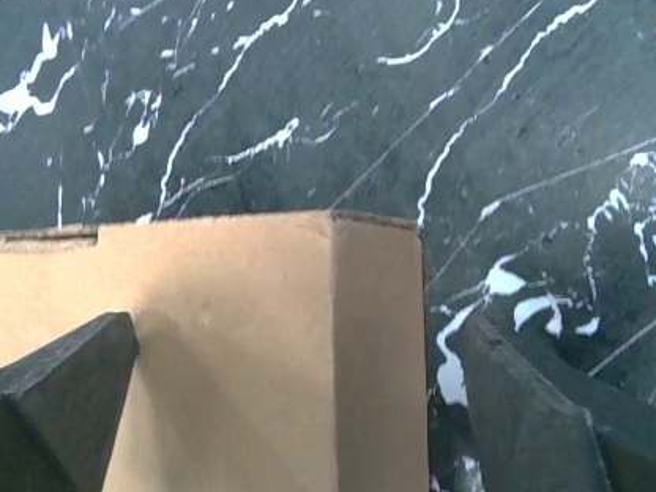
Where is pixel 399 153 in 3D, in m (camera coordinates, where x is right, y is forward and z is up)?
(0.020, 0.195, 0.026)

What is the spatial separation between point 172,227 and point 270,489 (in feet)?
0.196

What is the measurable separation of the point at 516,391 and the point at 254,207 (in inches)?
4.91

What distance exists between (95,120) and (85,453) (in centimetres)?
15.4

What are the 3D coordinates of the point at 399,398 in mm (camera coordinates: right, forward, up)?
(17, 165, -37)

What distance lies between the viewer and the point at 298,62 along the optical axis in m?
0.209

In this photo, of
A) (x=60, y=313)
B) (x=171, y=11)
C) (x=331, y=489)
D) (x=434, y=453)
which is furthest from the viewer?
(x=171, y=11)

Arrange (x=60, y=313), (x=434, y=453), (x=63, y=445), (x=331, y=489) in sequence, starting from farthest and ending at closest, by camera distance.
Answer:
(x=434, y=453) > (x=60, y=313) > (x=331, y=489) > (x=63, y=445)

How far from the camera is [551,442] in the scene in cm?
9.2

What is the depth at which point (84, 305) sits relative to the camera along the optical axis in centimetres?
16.2

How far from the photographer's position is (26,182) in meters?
0.258

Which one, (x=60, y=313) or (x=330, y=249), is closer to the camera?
(x=330, y=249)

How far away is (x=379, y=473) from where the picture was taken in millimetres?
151

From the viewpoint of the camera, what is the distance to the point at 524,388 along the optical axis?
0.104 m

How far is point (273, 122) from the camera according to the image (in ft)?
0.698

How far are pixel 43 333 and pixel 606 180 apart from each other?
14.5 cm

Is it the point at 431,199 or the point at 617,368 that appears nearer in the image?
the point at 617,368

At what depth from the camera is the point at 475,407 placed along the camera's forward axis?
0.135 meters

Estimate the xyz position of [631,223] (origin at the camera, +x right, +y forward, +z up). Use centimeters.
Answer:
(7.5, 16.9, 0.6)

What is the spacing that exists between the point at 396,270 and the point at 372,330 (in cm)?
2.0

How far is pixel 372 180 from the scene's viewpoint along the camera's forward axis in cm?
19.9

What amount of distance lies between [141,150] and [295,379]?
12.7cm

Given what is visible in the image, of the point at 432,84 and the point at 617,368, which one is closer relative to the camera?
the point at 617,368
